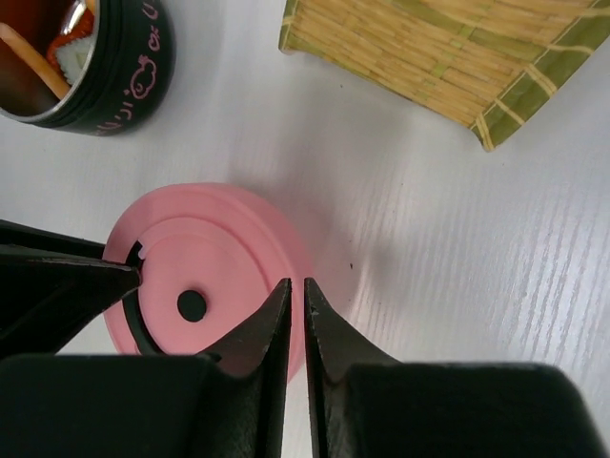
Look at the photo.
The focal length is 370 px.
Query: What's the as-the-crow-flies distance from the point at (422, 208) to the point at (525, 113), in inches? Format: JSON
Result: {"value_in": 2.7}
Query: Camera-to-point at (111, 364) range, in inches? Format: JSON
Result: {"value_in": 1.3}
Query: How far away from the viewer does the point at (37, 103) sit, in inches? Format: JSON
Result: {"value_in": 10.4}
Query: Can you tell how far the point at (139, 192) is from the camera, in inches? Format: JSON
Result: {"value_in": 11.0}
